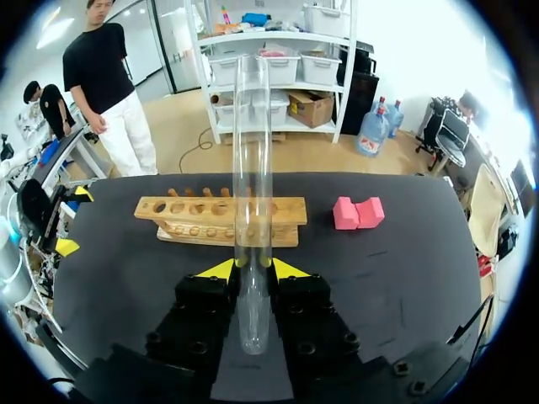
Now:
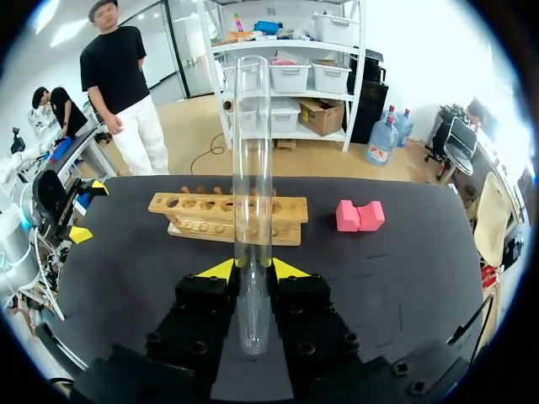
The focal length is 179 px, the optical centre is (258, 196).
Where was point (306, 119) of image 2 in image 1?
[295, 111]
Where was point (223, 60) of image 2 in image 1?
[210, 53]
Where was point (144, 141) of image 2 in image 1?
[131, 139]
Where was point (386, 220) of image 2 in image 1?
[386, 217]
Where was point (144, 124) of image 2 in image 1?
[130, 121]
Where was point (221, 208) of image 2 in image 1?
[211, 211]
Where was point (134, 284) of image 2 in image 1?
[127, 294]
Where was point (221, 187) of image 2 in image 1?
[210, 188]
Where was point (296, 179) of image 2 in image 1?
[289, 175]
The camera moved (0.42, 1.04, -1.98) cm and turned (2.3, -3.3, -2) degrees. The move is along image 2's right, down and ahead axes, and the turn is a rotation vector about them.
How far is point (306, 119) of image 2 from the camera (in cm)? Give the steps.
In image 1: (295, 111)
Lens distortion: too large to triangulate
Depth ≈ 149.0 cm
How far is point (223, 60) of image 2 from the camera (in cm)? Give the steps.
In image 1: (210, 53)
Lens distortion: too large to triangulate
Depth ≈ 136.4 cm
